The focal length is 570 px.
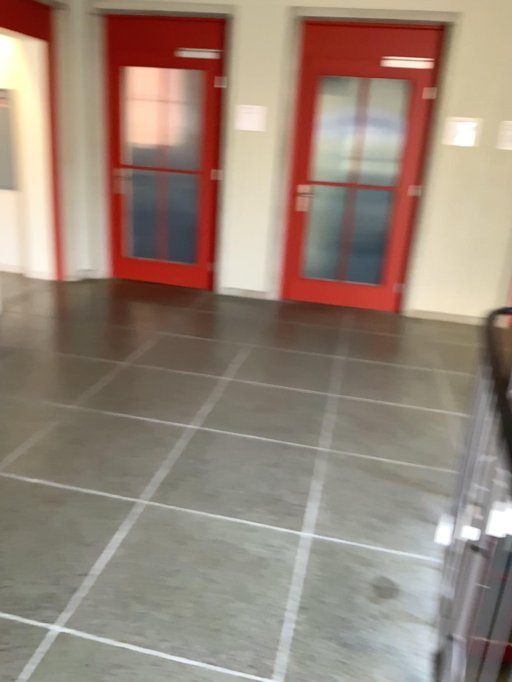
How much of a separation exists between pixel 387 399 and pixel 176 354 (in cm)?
144

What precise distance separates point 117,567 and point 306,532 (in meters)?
0.73

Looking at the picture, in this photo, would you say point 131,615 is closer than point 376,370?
Yes

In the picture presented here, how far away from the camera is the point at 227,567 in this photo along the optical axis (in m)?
2.05

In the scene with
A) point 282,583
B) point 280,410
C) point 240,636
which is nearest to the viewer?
point 240,636

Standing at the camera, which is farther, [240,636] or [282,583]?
[282,583]

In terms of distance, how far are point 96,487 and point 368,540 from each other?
44.9 inches

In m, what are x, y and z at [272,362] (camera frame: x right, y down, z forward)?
(0.10, 0.16, 3.93)

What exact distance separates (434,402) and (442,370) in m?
0.57

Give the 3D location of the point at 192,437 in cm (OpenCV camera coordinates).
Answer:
(-33, 50, 290)

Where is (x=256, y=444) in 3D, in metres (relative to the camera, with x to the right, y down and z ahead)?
(-0.01, 0.53, 2.88)

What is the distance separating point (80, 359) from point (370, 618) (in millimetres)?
2527

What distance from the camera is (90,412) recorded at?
3061mm

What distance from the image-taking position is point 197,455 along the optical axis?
8.98 feet

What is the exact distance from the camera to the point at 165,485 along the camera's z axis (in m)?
2.49

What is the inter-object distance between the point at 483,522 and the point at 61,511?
1.57 metres

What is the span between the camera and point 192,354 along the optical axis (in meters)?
3.95

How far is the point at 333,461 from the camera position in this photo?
2791mm

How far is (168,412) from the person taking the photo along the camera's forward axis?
313 centimetres

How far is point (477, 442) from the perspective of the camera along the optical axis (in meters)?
2.08

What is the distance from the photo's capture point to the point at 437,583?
2.05 m

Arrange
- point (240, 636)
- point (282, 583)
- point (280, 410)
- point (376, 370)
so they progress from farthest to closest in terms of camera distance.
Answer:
1. point (376, 370)
2. point (280, 410)
3. point (282, 583)
4. point (240, 636)
